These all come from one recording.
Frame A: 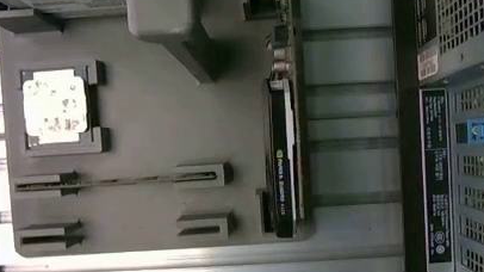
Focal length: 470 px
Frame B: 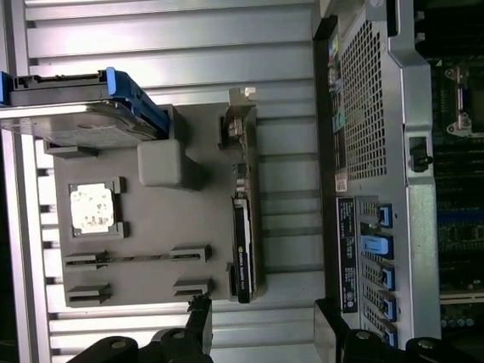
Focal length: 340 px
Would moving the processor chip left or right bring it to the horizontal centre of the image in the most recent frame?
right
